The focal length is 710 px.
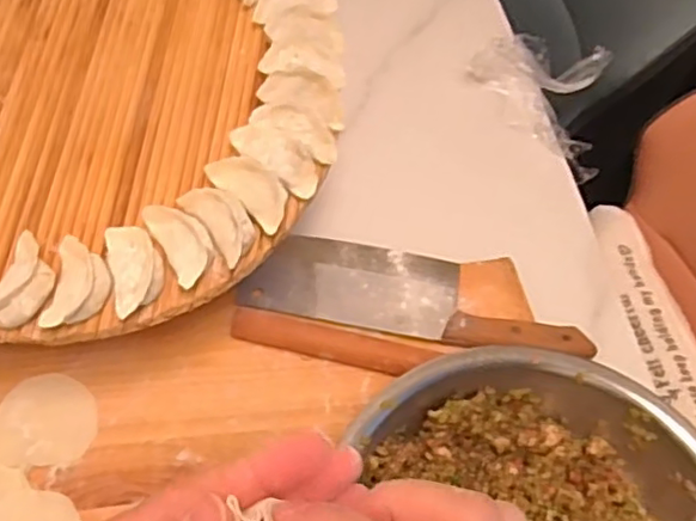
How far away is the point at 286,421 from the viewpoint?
0.56 meters

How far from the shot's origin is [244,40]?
0.60 meters

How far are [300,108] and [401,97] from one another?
0.868ft

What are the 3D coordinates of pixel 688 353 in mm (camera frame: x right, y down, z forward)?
(341, 97, 750)

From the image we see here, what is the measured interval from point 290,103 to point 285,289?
0.16 meters

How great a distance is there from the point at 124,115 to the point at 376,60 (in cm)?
35.4

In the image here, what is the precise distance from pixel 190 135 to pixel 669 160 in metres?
0.52

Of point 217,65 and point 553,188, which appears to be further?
point 553,188

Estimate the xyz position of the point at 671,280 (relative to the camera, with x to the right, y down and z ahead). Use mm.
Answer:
(342, 25, 798)

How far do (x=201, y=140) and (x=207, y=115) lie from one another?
0.081 feet

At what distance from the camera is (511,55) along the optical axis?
82.2 cm

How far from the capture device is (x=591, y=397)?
1.770 feet

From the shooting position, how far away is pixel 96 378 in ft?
1.81

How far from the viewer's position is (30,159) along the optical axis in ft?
1.67

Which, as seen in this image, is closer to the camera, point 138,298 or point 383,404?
point 138,298

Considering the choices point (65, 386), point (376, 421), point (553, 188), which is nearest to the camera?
point (376, 421)

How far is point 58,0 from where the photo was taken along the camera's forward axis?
1.953 feet

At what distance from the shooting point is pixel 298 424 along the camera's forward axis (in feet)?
1.82

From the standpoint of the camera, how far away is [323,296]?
617mm

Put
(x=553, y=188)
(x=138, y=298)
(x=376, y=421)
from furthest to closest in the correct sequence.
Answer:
(x=553, y=188) → (x=376, y=421) → (x=138, y=298)

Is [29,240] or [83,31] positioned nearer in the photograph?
[29,240]

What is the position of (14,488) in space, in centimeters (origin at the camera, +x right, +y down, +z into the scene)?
(-24.9, 17.0, 49.4)

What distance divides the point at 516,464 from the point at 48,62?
0.48 meters
